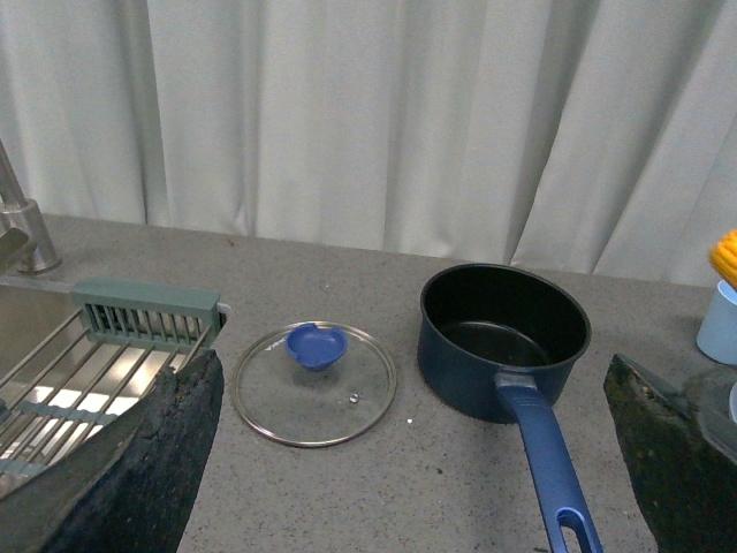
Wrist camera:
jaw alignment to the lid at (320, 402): 57 mm to the left / 263 mm down.
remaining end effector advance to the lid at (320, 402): 257 mm.
